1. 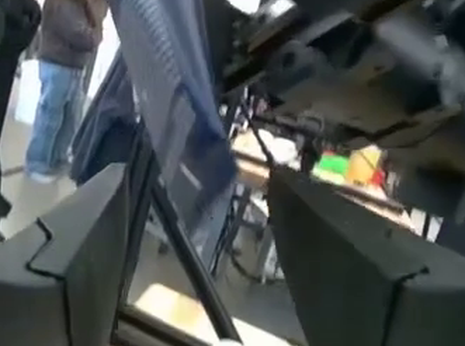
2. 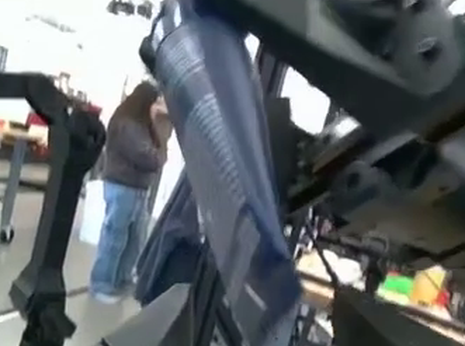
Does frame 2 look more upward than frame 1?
yes

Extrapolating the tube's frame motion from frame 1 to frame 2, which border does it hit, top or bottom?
bottom

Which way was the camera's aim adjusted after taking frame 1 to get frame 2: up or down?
up

